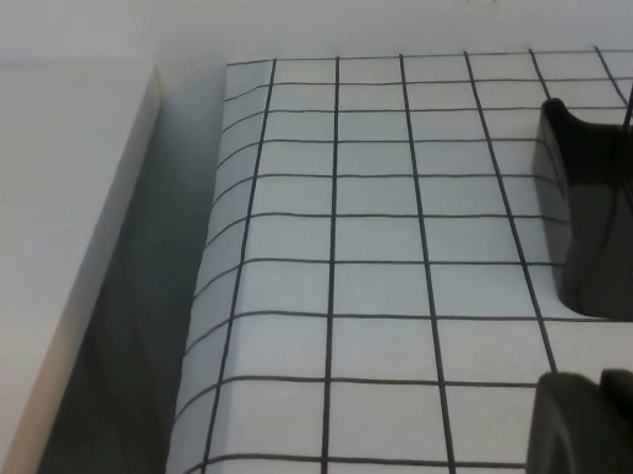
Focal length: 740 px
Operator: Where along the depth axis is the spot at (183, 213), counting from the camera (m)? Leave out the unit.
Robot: 0.714
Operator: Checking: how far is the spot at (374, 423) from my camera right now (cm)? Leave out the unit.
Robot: 32.3
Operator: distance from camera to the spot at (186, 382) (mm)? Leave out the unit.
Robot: 360
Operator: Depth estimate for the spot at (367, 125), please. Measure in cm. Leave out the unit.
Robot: 52.4
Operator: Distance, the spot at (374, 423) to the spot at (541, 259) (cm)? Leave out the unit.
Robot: 14.3
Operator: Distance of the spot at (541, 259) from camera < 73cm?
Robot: yep
